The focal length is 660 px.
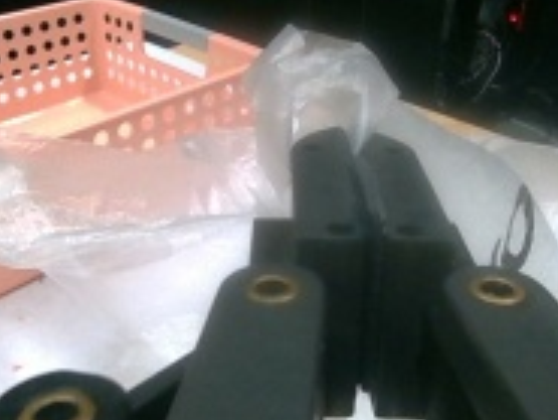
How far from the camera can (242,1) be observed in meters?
1.51

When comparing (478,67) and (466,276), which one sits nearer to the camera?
(466,276)

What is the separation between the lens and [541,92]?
1955 mm

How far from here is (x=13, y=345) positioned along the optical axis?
0.32m

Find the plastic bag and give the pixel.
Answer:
(113,200)

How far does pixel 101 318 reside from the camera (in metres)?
0.33

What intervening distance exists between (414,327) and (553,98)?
6.713 feet

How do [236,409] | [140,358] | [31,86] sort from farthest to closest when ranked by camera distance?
[31,86], [140,358], [236,409]

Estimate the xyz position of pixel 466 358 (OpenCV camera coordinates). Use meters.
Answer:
(0.019, 0.015, 0.067)

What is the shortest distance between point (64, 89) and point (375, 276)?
0.51 metres

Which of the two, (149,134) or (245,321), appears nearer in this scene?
(245,321)

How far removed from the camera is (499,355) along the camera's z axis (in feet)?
0.20

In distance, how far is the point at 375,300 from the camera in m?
0.08

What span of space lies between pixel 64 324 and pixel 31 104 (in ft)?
0.86

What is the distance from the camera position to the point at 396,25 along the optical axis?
65.01 inches

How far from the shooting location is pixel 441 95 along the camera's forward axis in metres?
1.95

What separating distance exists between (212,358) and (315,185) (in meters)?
0.04

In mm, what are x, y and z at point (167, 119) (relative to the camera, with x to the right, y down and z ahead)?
(-64, -53, 379)
